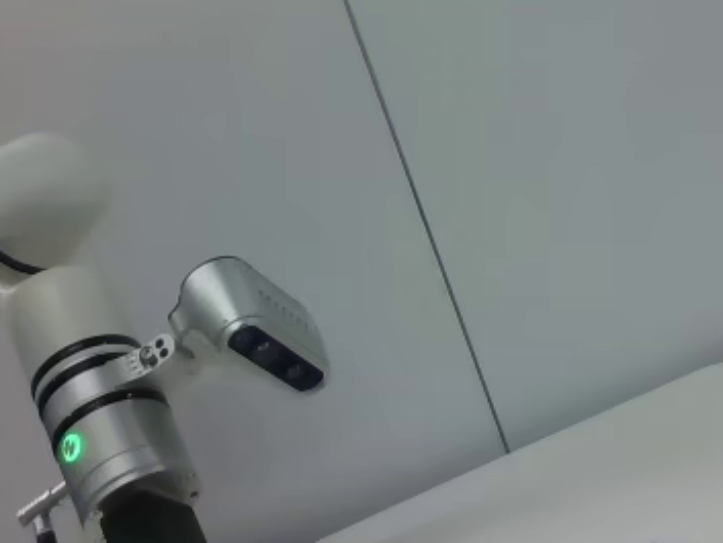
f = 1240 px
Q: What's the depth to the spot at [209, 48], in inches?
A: 35.0 inches
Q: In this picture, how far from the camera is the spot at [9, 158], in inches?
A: 26.1 inches
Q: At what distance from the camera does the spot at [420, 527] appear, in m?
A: 0.871 metres
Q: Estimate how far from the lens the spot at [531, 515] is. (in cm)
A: 81.6 centimetres
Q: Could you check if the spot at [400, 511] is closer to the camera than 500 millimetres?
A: No
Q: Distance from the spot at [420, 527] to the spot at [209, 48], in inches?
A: 14.6 inches
